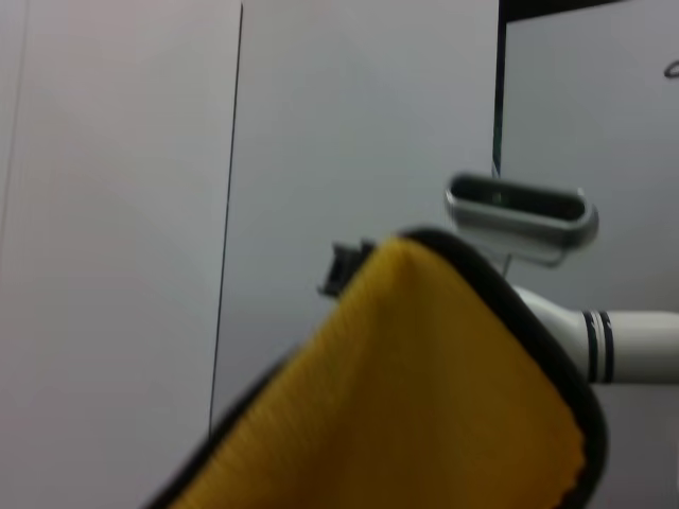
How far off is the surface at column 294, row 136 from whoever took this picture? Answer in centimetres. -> 95.6 cm.
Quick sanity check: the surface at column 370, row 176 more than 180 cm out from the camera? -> No.
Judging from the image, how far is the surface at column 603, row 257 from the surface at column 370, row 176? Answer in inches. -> 20.7 in.
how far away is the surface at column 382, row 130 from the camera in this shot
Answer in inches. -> 36.7 in.
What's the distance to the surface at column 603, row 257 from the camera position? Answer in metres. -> 1.190 m.
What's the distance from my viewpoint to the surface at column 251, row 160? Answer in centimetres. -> 95.9 cm.
